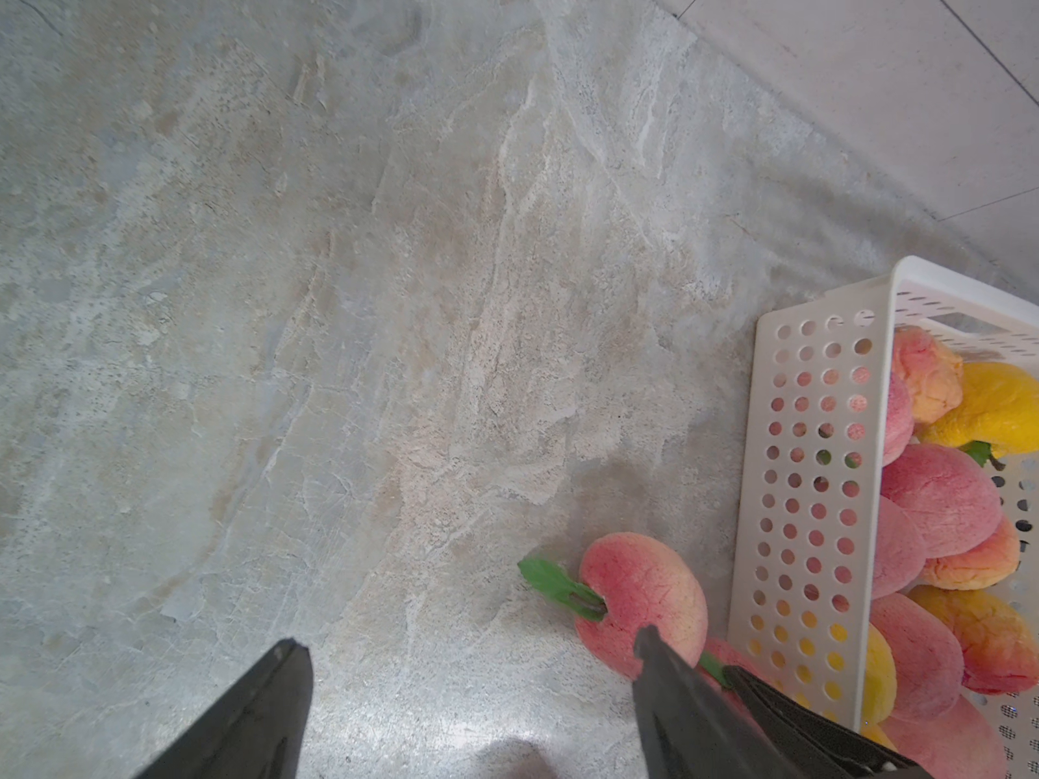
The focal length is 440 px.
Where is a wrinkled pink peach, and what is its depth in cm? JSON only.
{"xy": [927, 363], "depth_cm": 28.6}
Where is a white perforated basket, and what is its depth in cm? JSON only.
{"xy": [823, 342], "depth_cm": 25.8}
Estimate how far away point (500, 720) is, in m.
0.239
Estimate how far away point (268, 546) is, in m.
0.200
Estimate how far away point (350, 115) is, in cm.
21.2
